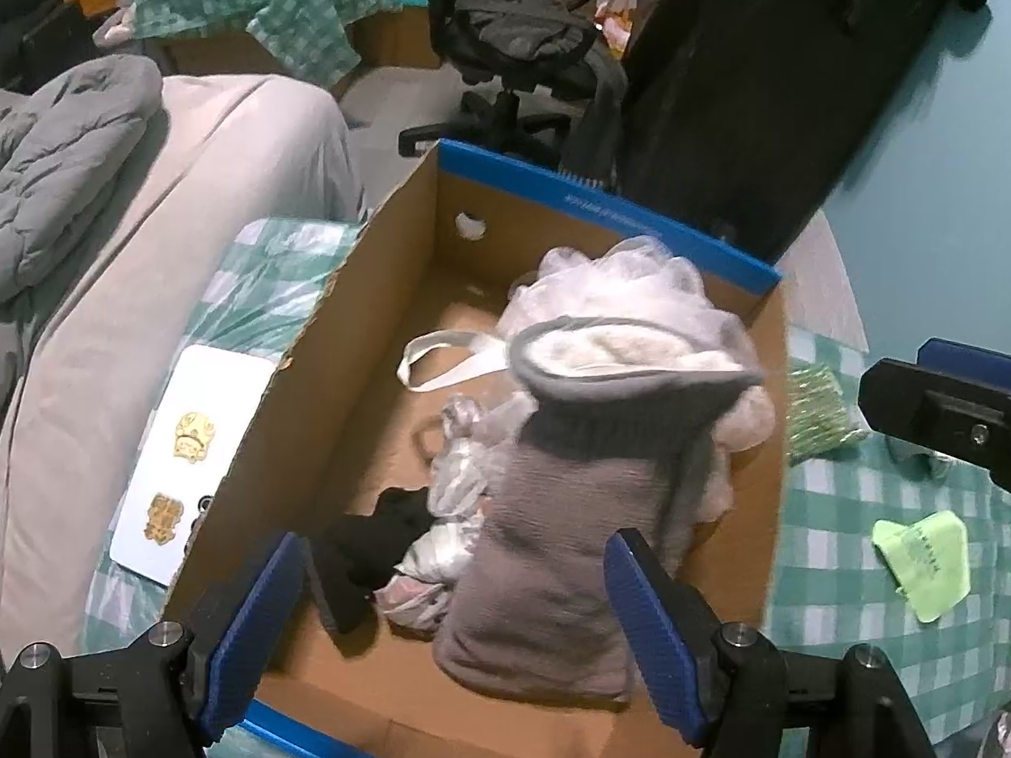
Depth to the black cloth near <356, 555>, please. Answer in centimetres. around 23.6cm
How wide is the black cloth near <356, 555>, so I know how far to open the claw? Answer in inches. around 1.6in
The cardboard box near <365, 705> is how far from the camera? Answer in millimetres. around 238mm
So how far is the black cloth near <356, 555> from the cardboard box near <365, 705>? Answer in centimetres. around 9.3cm
